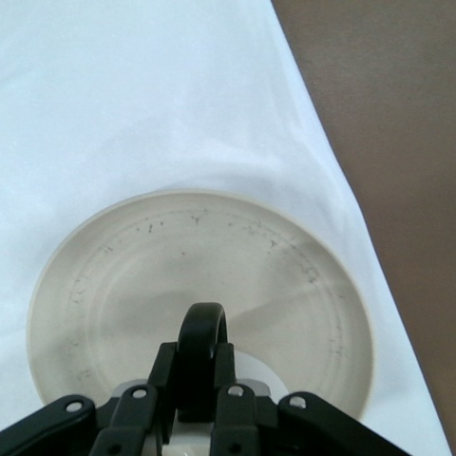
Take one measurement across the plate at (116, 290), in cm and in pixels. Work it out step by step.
True size ≈ 23.1 cm
Edges: (34, 292), (363, 307)
Apparent size = sqrt((363 - 34)^2 + (307 - 292)^2) = 329 px
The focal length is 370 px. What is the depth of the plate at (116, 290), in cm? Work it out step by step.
Distance from the camera = focal length * true size / apparent size = 370 * 23.1 / 329 = 26.0 cm
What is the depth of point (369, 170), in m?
0.233
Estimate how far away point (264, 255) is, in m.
0.243
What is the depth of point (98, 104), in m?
0.236
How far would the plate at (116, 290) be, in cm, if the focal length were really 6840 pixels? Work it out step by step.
Distance from the camera = focal length * true size / apparent size = 6840 * 23.1 / 329 = 480.3 cm
